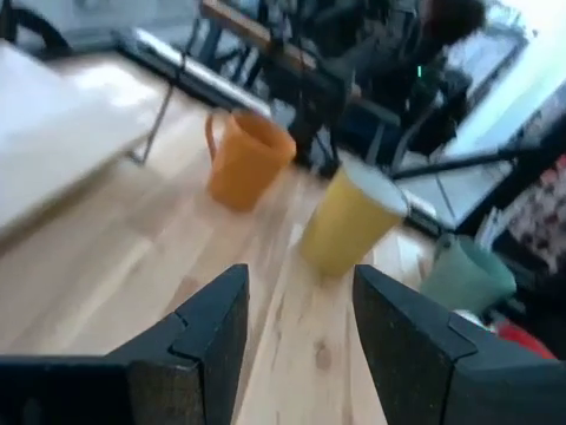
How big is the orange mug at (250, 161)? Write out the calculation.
True span ≈ 12.2 cm
Edge pixels: (250, 112), (250, 209)
Apparent span = 209 - 112 = 97 px
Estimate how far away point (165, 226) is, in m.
0.40
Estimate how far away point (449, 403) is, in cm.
6.1
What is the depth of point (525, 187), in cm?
65.9
